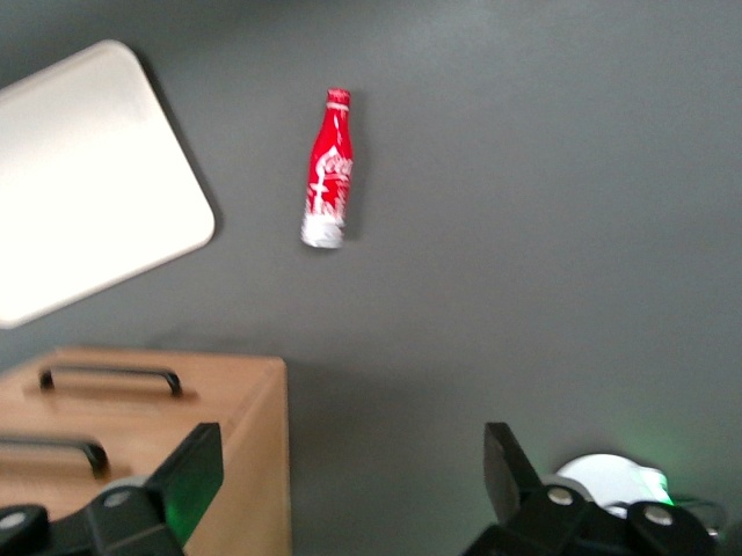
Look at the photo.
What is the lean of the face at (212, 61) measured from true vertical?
90°
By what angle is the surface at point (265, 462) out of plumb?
4°
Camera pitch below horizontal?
76°
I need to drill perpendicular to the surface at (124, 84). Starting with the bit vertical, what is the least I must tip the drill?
1°
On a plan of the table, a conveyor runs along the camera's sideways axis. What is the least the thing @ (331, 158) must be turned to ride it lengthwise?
83°
